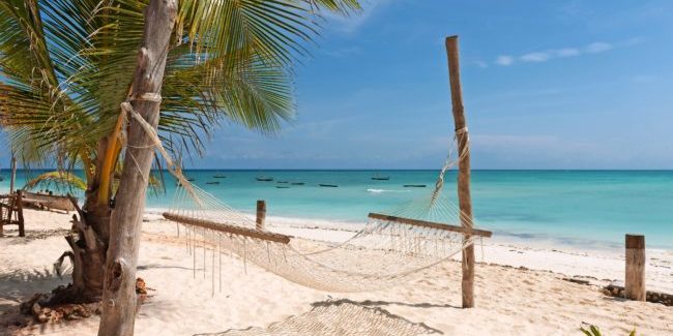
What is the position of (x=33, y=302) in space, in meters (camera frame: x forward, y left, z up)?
(2.62, 1.73, -0.77)

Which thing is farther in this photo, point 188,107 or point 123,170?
point 188,107

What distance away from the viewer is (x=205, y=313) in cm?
293

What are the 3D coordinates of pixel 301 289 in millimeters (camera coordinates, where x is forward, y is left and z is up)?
(3693, 278, -981)

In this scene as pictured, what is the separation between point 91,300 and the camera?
267cm

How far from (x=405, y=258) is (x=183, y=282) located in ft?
5.73

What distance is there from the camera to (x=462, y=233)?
2.99m

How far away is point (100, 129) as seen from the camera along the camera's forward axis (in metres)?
2.16

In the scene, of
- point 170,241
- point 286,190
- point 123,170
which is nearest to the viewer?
point 123,170

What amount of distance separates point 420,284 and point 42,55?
3.39m

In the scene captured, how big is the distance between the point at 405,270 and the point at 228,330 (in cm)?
114

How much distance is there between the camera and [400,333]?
9.25ft

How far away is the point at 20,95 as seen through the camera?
2447mm

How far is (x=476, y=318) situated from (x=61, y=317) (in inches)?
100

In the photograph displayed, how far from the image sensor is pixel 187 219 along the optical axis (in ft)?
7.66

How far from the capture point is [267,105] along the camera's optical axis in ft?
10.8

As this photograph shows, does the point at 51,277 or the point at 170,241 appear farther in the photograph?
the point at 170,241

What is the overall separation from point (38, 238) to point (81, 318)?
11.8 feet

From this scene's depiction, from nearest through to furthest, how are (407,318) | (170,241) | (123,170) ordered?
(123,170) → (407,318) → (170,241)

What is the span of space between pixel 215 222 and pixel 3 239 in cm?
448

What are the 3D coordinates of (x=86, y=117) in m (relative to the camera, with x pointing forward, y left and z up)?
(2.35, 1.28, 0.26)

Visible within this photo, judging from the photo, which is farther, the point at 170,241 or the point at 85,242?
the point at 170,241

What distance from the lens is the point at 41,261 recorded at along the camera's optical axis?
13.7 ft
